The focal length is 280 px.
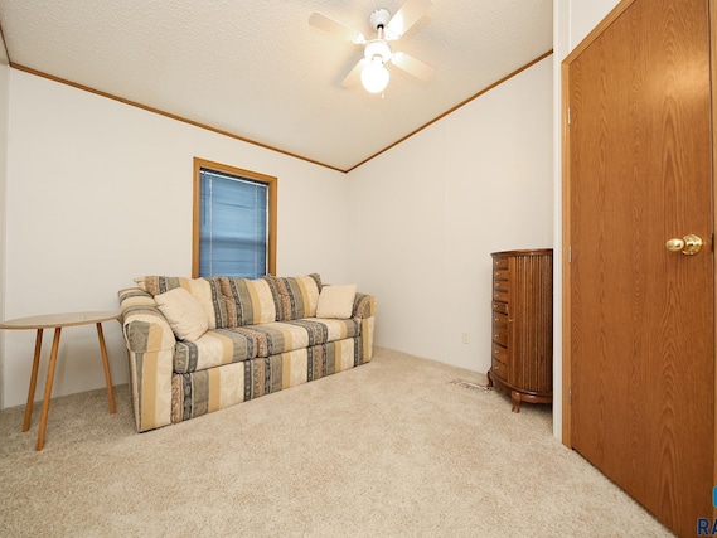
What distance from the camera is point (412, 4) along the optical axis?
1.48 meters

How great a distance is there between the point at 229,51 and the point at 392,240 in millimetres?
2372

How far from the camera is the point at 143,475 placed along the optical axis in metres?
1.25

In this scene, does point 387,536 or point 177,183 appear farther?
point 177,183

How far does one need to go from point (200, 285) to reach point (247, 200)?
1288 mm

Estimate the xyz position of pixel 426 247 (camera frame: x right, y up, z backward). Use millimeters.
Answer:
(729, 235, -3138)

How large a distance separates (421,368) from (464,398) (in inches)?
27.1

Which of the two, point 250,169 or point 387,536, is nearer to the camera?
point 387,536

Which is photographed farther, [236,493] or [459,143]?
[459,143]

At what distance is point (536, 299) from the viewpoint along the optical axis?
1.86 meters

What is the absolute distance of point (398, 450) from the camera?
1.48 meters

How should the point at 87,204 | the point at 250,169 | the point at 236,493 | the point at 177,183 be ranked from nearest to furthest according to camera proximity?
the point at 236,493 → the point at 87,204 → the point at 177,183 → the point at 250,169

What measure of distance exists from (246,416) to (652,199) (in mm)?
2306

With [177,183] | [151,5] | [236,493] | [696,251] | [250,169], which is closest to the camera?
[696,251]

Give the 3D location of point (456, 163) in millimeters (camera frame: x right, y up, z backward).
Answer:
(960, 1051, -2854)

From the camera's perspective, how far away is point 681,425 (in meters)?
0.99

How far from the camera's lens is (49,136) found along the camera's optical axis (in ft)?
6.99

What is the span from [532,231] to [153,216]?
3342 mm

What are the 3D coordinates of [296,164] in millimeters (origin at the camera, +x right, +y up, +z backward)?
(-832, 1380, -3722)

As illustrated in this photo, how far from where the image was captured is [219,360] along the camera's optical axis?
1.92 meters

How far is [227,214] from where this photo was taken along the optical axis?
10.5 feet

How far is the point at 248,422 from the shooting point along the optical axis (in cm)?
174

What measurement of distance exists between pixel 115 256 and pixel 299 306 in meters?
1.68
